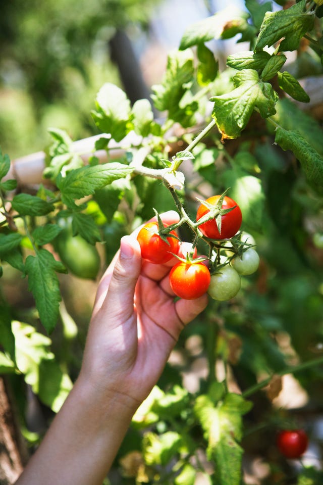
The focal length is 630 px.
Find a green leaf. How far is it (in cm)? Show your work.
Pixel: (40, 366)
Opposite edges: (16, 321), (60, 405)
Size in the image = sqrt((60 - 16)^2 + (405 - 321)^2) = 95 px
Actual size ≈ 8.2 cm
Depth = focal length * actual size / size in the image = 630 * 8.2 / 95 = 54.4 cm
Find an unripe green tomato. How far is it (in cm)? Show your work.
Pixel: (77, 255)
Opposite edges: (58, 234), (96, 276)
Size in the image = sqrt((96 - 58)^2 + (276 - 234)^2) = 57 px
Actual size ≈ 4.9 cm
Depth = focal length * actual size / size in the image = 630 * 4.9 / 57 = 54.2 cm
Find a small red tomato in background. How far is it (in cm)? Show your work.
Pixel: (226, 219)
Opposite edges: (198, 227), (240, 212)
Size in the image = sqrt((240 - 198)^2 + (227 - 212)^2) = 45 px
Actual size ≈ 3.0 cm
Depth = focal length * actual size / size in the image = 630 * 3.0 / 45 = 42.0 cm
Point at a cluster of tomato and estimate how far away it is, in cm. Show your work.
Pixel: (200, 268)
Opposite edges: (141, 253), (258, 256)
Size in the image = sqrt((258 - 141)^2 + (256 - 253)^2) = 117 px
Actual size ≈ 7.9 cm
Depth = focal length * actual size / size in the image = 630 * 7.9 / 117 = 42.5 cm
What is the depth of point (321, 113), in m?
0.532
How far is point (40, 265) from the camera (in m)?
0.454
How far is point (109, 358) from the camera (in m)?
0.481
